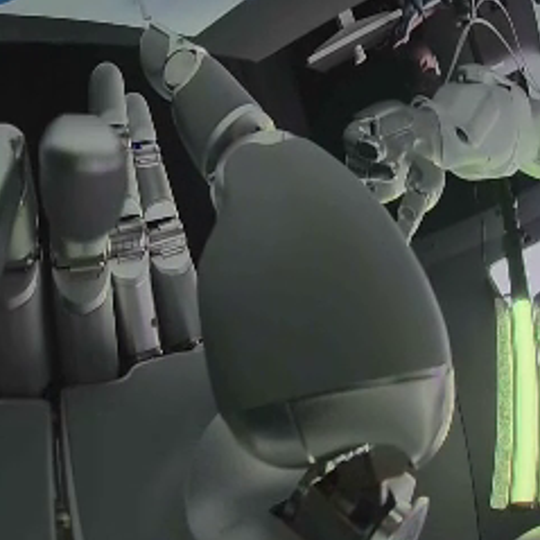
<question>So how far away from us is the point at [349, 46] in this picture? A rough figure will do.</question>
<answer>1573 mm</answer>
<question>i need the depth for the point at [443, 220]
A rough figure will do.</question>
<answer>2911 mm</answer>
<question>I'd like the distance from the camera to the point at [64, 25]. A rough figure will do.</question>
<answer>181 mm</answer>
